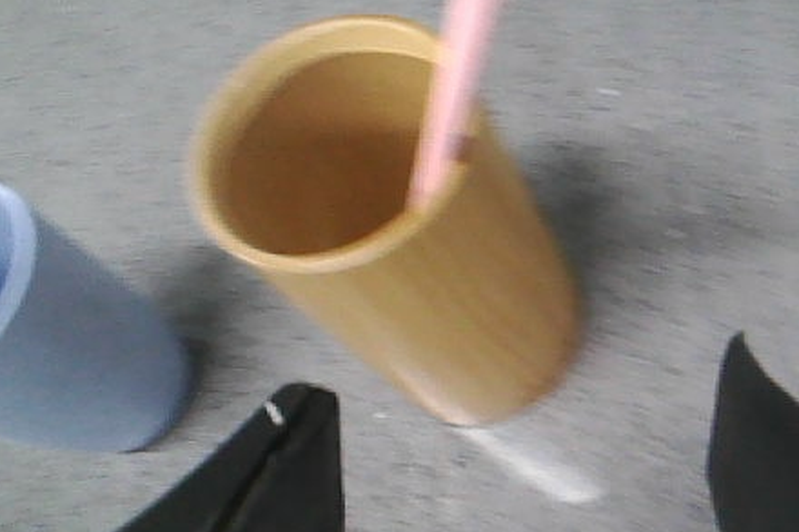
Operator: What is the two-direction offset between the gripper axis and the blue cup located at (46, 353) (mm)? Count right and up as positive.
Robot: (-150, -77)
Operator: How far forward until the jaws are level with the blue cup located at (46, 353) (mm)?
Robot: 154
